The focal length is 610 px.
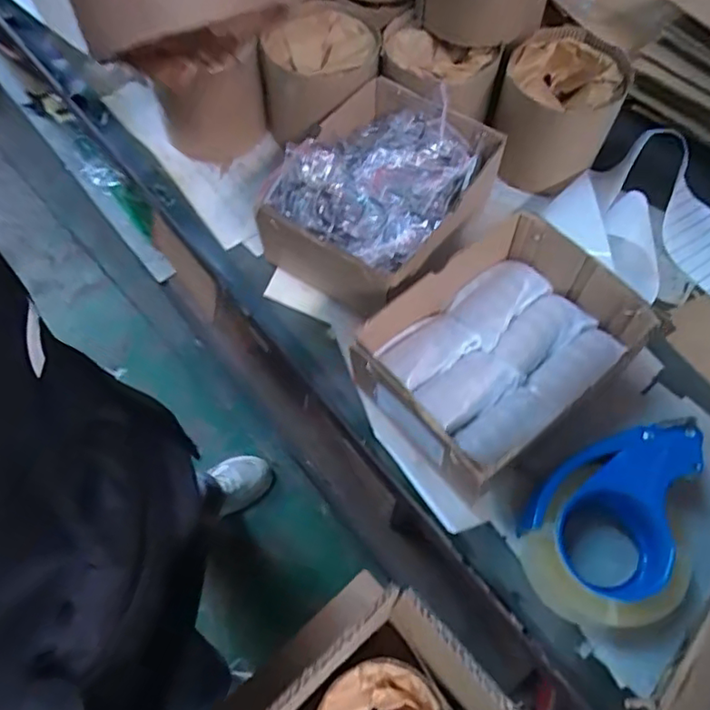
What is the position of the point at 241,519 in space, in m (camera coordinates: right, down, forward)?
(-0.236, 0.341, 1.252)

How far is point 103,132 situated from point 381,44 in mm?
333

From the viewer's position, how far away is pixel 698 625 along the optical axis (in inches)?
17.03

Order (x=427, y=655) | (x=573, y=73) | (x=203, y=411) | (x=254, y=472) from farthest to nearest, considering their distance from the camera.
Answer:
(x=203, y=411) > (x=254, y=472) > (x=573, y=73) > (x=427, y=655)

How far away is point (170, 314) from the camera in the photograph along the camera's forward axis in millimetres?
1472

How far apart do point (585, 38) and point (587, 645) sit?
552 mm

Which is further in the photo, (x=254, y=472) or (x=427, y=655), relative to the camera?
(x=254, y=472)

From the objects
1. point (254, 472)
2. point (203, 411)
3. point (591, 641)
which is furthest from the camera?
point (203, 411)

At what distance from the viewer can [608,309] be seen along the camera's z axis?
0.51 metres

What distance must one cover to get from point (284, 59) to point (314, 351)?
1.017 ft

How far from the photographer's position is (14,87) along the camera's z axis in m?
1.26

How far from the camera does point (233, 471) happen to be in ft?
4.04

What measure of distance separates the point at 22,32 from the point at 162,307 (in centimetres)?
77.6

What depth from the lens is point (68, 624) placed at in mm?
369

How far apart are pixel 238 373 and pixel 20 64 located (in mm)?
703

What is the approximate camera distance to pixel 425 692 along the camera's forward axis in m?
0.55

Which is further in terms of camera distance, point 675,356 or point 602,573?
point 675,356

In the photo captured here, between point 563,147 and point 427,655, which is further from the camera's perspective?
point 563,147

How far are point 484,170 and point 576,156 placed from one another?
147 mm

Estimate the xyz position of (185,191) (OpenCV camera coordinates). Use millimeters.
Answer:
(-186, -180, 665)

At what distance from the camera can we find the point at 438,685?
0.53m

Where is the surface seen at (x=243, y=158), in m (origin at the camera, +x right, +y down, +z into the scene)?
(-0.127, -0.225, 0.693)

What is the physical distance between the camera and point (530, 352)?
0.52 m
